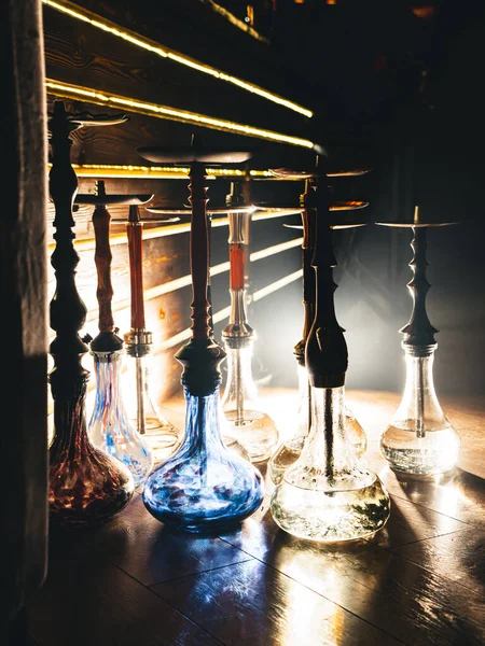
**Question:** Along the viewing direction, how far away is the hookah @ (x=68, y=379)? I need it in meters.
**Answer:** 1.966 meters

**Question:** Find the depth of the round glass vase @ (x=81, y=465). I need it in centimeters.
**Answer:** 199.9 centimeters

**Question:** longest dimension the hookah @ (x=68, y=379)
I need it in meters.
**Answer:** 0.681 meters

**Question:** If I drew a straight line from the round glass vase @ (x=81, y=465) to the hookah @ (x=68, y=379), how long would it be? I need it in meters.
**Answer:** 0.146 meters

